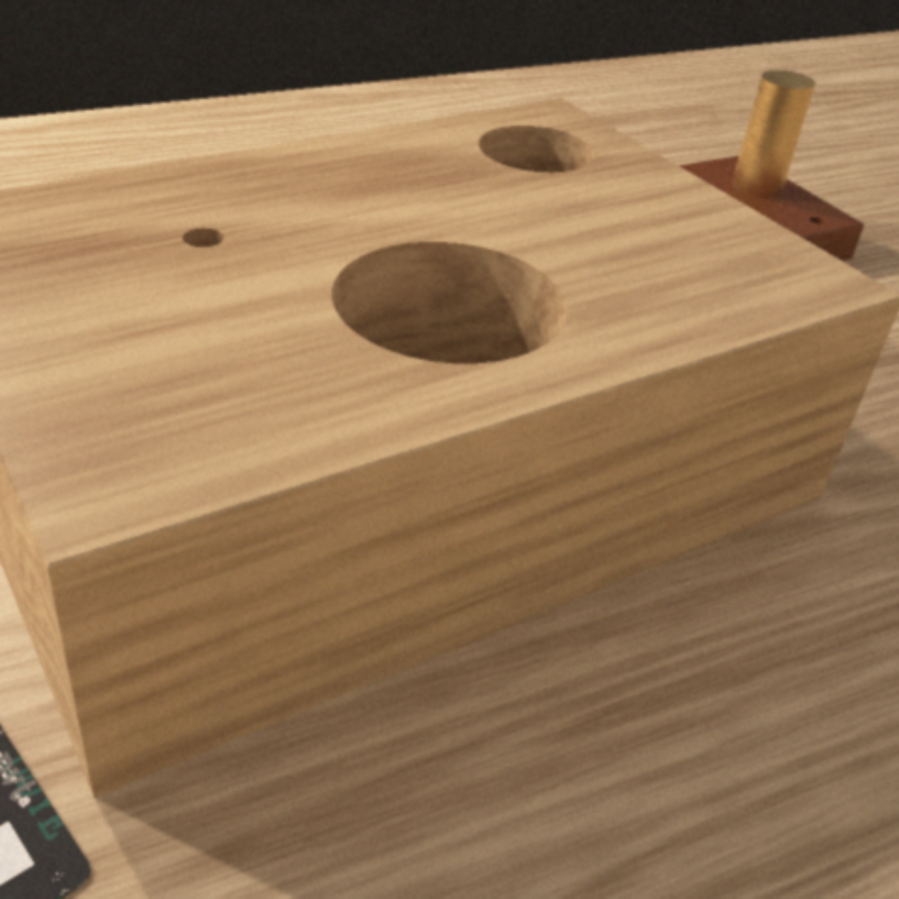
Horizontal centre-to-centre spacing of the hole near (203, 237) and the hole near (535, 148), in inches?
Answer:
about 4.1 in
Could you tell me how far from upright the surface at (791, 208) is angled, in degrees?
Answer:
about 90°
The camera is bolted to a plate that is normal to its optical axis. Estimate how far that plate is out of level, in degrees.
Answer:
about 52°
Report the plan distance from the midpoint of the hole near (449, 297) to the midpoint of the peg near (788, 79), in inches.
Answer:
about 8.3 in
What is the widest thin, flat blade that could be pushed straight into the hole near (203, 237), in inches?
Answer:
about 0.4 in
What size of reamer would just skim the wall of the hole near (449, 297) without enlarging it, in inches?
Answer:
about 2.0 in
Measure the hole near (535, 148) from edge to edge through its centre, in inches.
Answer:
about 1.3 in
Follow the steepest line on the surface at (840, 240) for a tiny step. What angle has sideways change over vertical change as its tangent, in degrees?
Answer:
about 1°
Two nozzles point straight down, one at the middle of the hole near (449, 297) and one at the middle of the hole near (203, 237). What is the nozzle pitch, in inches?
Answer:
about 2.3 in
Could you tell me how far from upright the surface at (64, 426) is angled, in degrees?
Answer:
about 90°
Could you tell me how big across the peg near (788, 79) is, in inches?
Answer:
about 0.7 in
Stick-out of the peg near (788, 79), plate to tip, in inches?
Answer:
about 1.6 in
